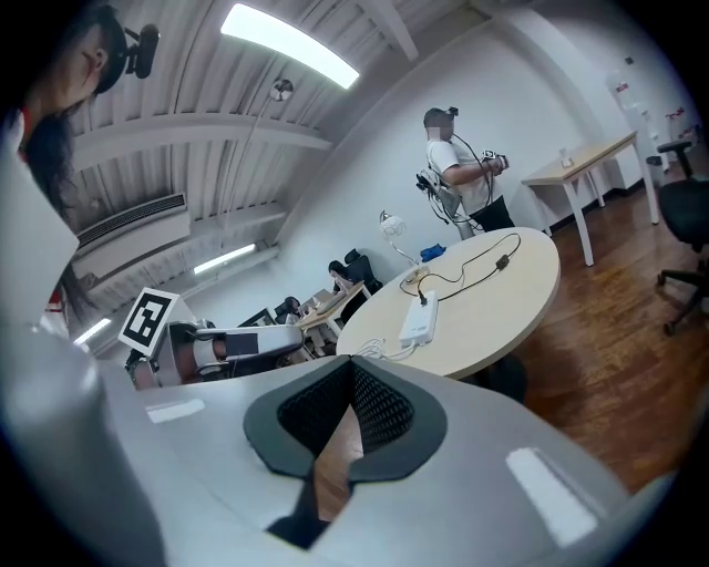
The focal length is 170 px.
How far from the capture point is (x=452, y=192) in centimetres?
93.3

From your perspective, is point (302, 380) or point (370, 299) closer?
point (302, 380)

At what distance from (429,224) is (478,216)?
2.958 ft

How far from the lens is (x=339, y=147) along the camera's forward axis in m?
1.90

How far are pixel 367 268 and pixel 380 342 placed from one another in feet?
6.30

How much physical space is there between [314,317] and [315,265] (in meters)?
1.57

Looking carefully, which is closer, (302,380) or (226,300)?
(302,380)

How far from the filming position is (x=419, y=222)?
1.86 metres

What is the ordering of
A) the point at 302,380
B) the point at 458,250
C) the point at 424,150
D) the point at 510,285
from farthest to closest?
the point at 424,150, the point at 458,250, the point at 510,285, the point at 302,380

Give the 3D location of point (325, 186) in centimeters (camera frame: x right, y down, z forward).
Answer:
(-44.7, -137.2, 227.7)

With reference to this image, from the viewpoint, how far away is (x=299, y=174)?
2.36 m

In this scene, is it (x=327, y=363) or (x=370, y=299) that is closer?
(x=327, y=363)

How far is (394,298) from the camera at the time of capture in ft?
2.59

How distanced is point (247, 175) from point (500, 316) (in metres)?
2.76

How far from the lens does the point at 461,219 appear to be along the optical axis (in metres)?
1.01

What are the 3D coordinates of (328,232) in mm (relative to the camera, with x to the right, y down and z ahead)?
(-430, -754, 2605)

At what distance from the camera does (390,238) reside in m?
0.76

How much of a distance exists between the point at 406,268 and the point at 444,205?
124.4cm

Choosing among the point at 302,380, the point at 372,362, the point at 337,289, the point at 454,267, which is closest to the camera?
the point at 302,380

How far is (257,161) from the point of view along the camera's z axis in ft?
5.62

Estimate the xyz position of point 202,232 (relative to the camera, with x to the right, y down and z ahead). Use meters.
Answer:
(-2.095, -0.643, 1.769)

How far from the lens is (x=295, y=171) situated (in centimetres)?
236.8

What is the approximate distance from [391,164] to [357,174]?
47.4cm
